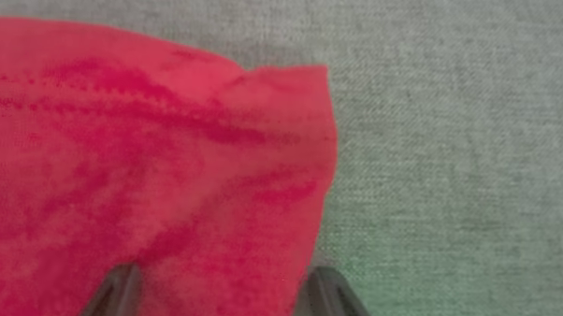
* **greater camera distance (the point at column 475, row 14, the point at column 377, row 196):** the point at column 475, row 14
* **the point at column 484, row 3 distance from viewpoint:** 0.161 meters
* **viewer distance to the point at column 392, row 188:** 0.139 meters
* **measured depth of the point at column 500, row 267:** 0.141 meters
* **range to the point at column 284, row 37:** 0.146 meters
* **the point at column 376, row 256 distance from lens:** 0.132 meters
